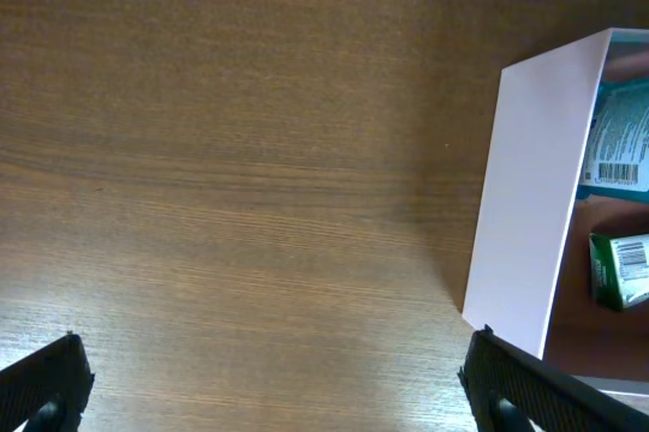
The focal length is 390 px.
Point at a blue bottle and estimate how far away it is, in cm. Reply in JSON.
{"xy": [621, 172], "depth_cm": 20.7}
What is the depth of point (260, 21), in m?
0.278
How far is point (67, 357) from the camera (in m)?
0.086
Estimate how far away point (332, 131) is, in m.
0.289
